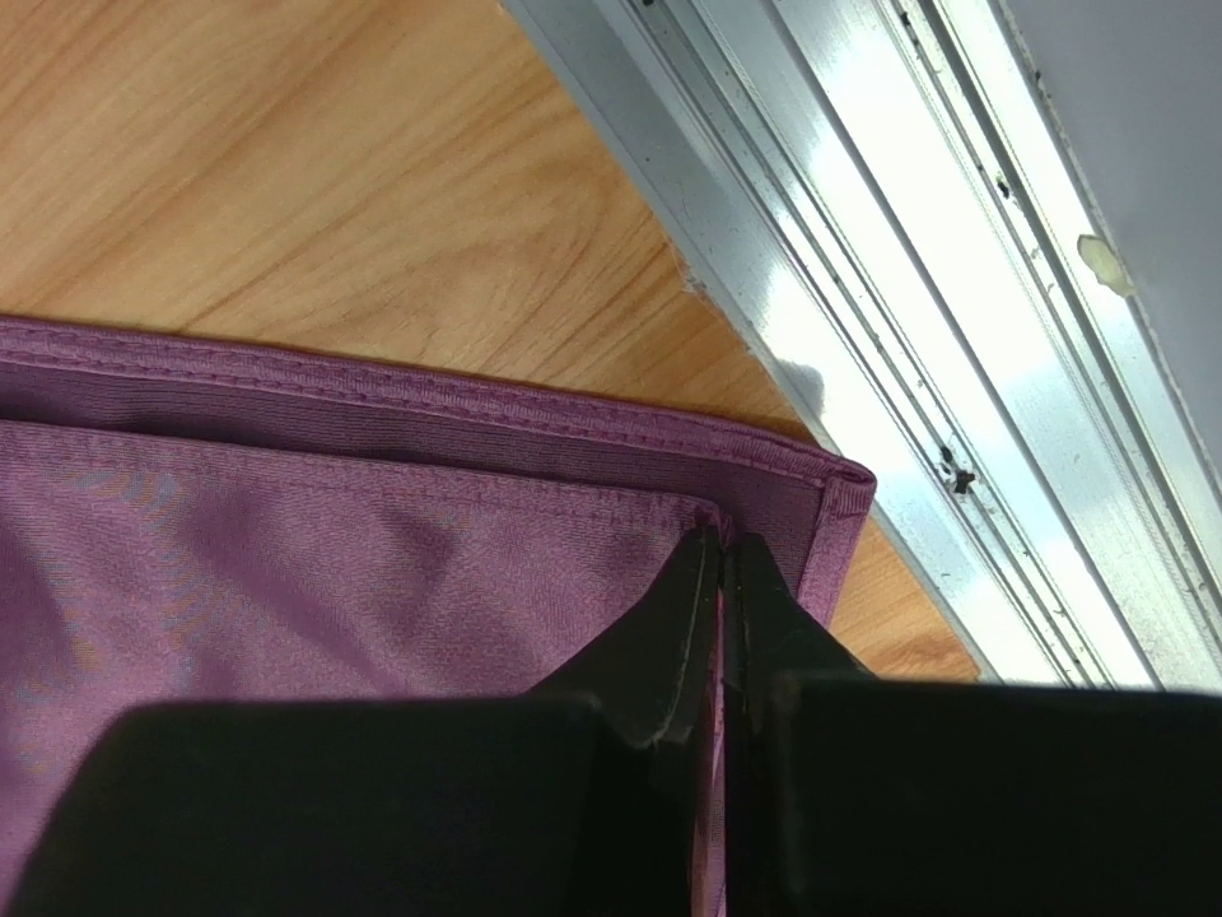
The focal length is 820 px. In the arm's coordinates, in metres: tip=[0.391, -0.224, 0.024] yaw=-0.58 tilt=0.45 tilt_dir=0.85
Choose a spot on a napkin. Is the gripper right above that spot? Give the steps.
Napkin: at (298, 554)
Where the gripper would land: (715, 544)
Offset right in the picture ≈ -0.074 m
Offset up in the picture ≈ 0.002 m
Picture right, in the arm's axes = (cos(yaw), sin(yaw)) = (cos(-0.58), sin(-0.58)) = (0.836, -0.548)
Picture up, in the arm's axes = (-sin(yaw), cos(yaw)) = (0.548, 0.836)
Move = offset right * picture right + offset up * picture up = -0.074 * (0.836, -0.548) + 0.002 * (0.548, 0.836) = (-0.061, 0.042) m
New position = tip + move = (0.391, -0.224) + (-0.061, 0.042) = (0.330, -0.182) m
Distance to move = sqrt((-0.061)^2 + 0.042^2) = 0.074 m
Lined up (within 0.02 m)? 0.074 >= 0.02, so no
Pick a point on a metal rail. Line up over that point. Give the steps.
Metal rail: at (872, 287)
Where the gripper would land: (715, 544)
Offset right in the picture ≈ 0.034 m
Offset up in the picture ≈ 0.039 m
Picture right, in the arm's axes = (cos(yaw), sin(yaw)) = (cos(-0.58), sin(-0.58)) = (0.836, -0.548)
Picture up, in the arm's axes = (-sin(yaw), cos(yaw)) = (0.548, 0.836)
Move = offset right * picture right + offset up * picture up = 0.034 * (0.836, -0.548) + 0.039 * (0.548, 0.836) = (0.050, 0.014) m
New position = tip + move = (0.391, -0.224) + (0.050, 0.014) = (0.441, -0.210) m
Distance to move = sqrt(0.050^2 + 0.014^2) = 0.052 m
Lined up before moving (within 0.02 m)? 0.052 >= 0.02, so no
